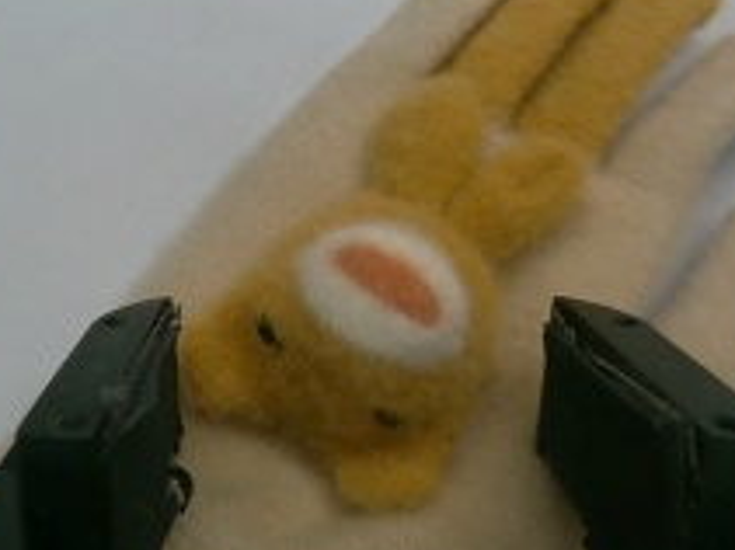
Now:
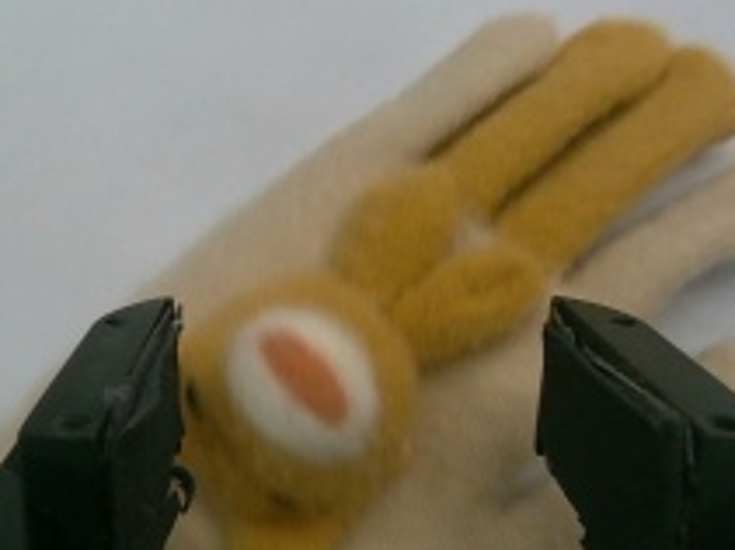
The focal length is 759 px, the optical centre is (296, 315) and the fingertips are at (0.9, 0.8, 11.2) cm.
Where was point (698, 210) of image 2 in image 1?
[706, 86]
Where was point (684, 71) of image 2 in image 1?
out of view
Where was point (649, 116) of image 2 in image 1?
[635, 6]
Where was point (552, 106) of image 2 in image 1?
[544, 8]
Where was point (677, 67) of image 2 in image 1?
out of view
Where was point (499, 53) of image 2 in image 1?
out of view
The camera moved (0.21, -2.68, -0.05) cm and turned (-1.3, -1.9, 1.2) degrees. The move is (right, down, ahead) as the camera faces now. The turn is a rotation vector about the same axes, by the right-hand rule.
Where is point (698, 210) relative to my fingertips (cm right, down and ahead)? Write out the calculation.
Same point in image 1: (706, 86)
Lens distortion: small
Corrected for the turn = (706, 86) rotated by (1.3, 1.9, -1.2) degrees = (737, 54)
Shift in y = 54 - 210 = -156 px
Pixels from centre = 54 - 315 = -261 px
Depth = (focal length * move down - pixels from centre * move ahead) / shift = (759 * (-2.68) - (-261) * (-0.05)) / (-156) = (-2034.12 - 13.05) / (-156) = -2047.17 / (-156) = 13.1 cm
Right of the camera = (x - centre x) * depth / focal length = (698 - 296) * 13.1 / 759 = 6.9 cm
Down from the camera = (y - centre y) * depth / focal length = (210 - 315) * 13.1 / 759 = -1.8 cm
Offset = (right, down, depth) - fingertips = (6.9, -1.8, 13.1) - (0.9, 0.8, 11.2) = (6.0, -2.6, 1.9) cm
Between the fingers? no
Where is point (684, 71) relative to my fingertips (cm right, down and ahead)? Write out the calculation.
Same point in image 1: out of view, so can't triangulate
Estimated depth ≈ 14.7 cm
Right of the camera = (x - centre x) * depth / focal length = (684 - 296) * 14.7 / 759 = 7.5 cm
Down from the camera = (y - centre y) * depth / focal length = (71 - 315) * 14.7 / 759 = -4.7 cm
Offset = (right, down, depth) - fingertips = (7.5, -4.7, 14.7) - (0.9, 0.8, 11.2) = (6.6, -5.5, 3.5) cm
Between the fingers? no
